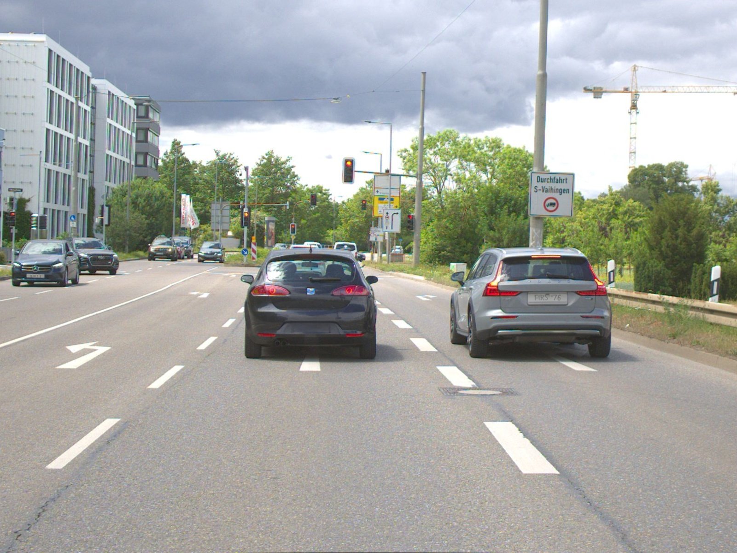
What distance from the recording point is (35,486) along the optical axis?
389 inches

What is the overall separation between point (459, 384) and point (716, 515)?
803cm

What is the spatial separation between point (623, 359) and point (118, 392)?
7489mm

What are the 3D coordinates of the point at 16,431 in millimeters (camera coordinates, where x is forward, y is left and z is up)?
(12561, 2807, -1228)

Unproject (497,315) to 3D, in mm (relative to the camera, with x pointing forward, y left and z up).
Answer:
(20030, -1640, -490)

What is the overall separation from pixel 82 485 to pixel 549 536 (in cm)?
321

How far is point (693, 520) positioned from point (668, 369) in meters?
10.4

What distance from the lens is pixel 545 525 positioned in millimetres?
8699

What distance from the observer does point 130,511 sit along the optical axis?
899cm

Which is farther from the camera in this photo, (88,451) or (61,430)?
(61,430)

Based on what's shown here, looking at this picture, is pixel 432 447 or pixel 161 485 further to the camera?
pixel 432 447

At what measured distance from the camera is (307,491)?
974 centimetres

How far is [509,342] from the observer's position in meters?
20.6

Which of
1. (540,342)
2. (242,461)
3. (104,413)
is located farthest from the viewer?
(540,342)

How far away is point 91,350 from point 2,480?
38.5ft

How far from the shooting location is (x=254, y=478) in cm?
1027

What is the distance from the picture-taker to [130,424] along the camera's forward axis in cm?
1315

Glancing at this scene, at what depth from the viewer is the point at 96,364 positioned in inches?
751

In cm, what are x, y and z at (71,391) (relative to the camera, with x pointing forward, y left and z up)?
(1597, 301, -116)

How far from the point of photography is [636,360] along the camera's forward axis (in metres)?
20.9

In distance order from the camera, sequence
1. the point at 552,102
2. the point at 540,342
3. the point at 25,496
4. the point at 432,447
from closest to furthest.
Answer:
the point at 25,496 < the point at 432,447 < the point at 540,342 < the point at 552,102

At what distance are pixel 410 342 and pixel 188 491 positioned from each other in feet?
48.9

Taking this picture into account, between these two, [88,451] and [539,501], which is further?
[88,451]
